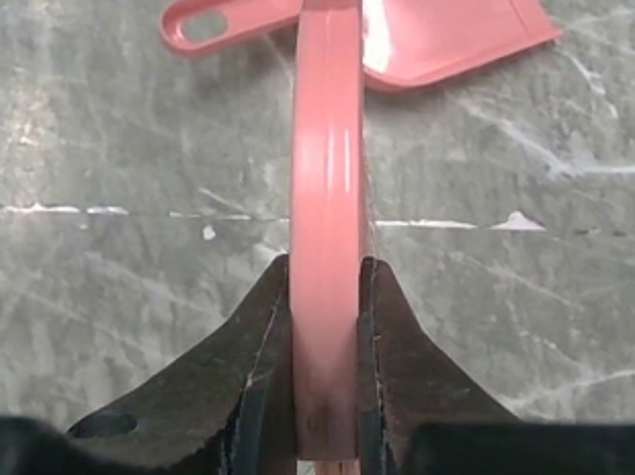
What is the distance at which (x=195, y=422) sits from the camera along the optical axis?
0.260ft

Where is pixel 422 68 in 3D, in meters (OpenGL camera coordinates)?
(0.057, 0.091, -0.426)

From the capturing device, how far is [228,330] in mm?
109

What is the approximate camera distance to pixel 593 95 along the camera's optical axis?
43.6 cm

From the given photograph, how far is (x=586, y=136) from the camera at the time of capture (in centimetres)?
43.3

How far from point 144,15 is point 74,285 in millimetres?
143

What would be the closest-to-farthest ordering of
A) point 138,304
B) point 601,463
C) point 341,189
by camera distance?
point 601,463 < point 341,189 < point 138,304

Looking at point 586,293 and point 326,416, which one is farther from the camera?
point 586,293

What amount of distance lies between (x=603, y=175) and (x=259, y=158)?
187mm

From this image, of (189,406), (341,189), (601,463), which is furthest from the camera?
(341,189)

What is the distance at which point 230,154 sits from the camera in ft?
1.365

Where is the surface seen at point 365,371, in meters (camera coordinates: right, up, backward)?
(0.006, -0.015, -0.095)

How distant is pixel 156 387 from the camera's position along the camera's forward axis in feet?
0.298

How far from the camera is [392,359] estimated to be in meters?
0.098

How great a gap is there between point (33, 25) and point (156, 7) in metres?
0.063

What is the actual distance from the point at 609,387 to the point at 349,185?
342 millimetres

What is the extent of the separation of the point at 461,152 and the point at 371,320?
1.070 ft

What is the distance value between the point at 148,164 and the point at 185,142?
0.022 m

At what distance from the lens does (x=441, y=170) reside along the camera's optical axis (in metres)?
0.424

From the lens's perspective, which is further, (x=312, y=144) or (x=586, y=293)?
(x=586, y=293)

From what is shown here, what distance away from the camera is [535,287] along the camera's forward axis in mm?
421

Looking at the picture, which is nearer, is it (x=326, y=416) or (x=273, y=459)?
(x=273, y=459)

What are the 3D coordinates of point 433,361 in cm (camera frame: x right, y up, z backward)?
(1.4, -1.5, -9.7)
